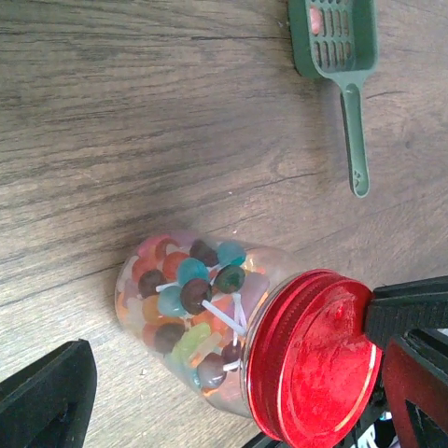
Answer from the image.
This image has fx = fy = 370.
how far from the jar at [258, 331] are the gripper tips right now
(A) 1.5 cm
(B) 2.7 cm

(B)

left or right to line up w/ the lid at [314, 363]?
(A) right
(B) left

(A)

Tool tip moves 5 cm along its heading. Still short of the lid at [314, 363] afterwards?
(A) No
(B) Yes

(A)

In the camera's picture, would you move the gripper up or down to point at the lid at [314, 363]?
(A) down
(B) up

(A)

